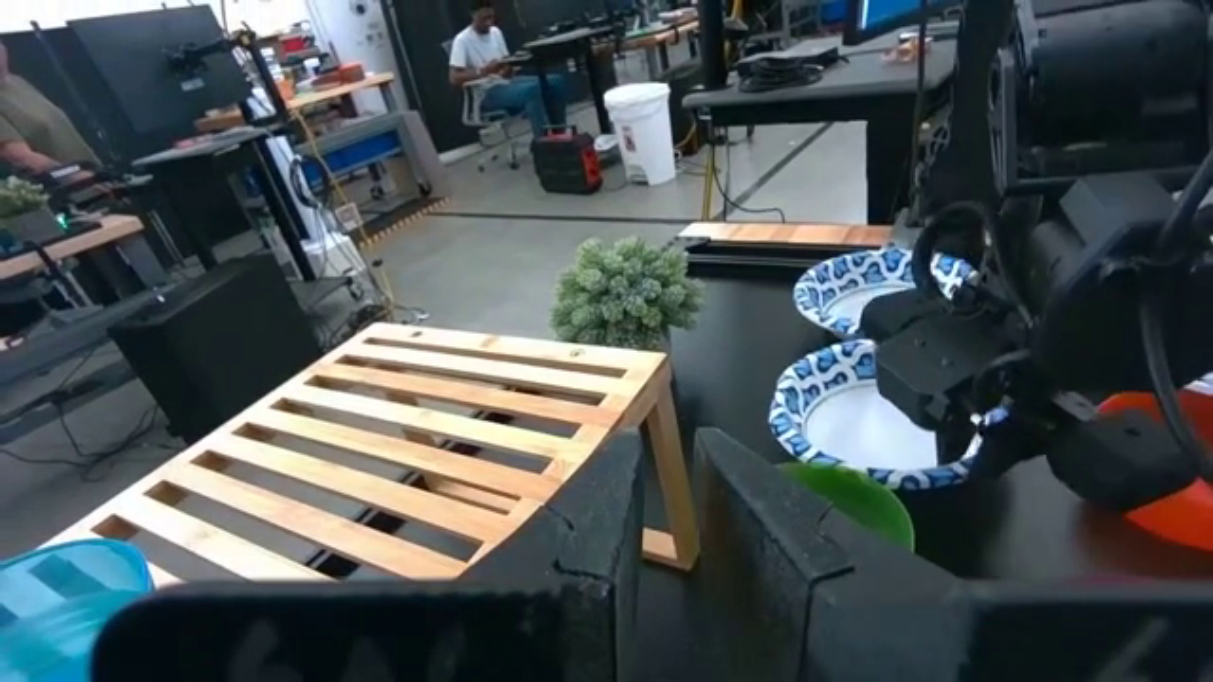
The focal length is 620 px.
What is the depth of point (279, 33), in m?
4.304
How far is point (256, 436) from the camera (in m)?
0.369
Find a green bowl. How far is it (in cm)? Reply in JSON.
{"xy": [865, 501], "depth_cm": 40.6}
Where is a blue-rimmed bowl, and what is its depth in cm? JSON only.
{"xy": [840, 427], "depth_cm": 52.3}
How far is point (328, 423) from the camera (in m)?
0.355
